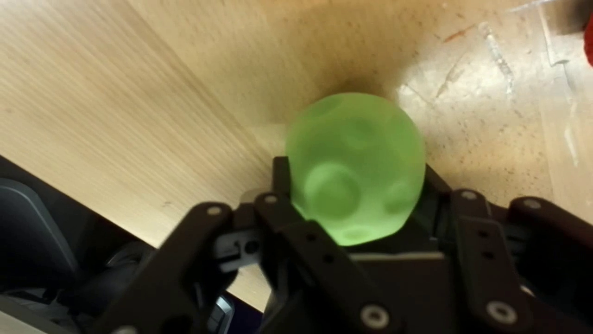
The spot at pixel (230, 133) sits 17.7 cm from the camera.
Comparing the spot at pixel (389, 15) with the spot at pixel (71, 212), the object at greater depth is the spot at pixel (71, 212).
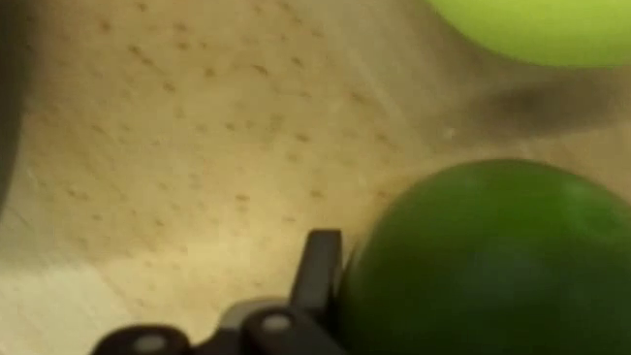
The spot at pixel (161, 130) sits 16.9 cm from the camera.
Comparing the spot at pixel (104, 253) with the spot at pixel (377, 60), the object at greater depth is the spot at pixel (104, 253).
